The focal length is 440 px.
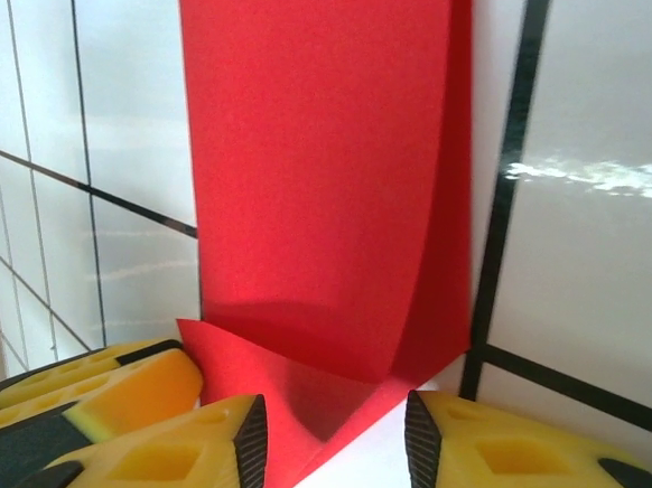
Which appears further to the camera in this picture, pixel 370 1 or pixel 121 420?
pixel 121 420

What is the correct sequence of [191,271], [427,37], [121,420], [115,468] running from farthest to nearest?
[191,271], [121,420], [427,37], [115,468]

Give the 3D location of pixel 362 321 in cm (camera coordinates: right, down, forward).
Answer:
(0.8, 1.8, 10.1)

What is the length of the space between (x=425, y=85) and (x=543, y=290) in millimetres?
43

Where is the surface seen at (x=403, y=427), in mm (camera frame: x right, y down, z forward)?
(18, 43, 103)

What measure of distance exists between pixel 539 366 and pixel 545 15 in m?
0.059

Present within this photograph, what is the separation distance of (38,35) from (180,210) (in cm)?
15.6

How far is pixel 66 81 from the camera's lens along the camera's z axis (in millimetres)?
214

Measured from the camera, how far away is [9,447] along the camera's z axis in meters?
0.107

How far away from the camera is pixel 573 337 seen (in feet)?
0.242

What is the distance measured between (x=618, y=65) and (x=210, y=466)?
0.269ft

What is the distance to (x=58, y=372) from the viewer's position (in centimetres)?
15.5

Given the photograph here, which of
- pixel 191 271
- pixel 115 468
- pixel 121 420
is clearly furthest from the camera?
pixel 191 271

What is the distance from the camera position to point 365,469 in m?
0.114

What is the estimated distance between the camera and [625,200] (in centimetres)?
6.6

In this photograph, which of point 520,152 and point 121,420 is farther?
point 121,420

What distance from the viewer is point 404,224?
90 mm

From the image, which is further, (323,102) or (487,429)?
(323,102)

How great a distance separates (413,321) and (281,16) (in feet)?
0.256

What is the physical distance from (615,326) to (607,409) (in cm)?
1.5

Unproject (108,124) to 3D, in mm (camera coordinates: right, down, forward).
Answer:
(-93, -51, 188)

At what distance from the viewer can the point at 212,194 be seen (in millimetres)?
140

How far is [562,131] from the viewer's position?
0.229 feet
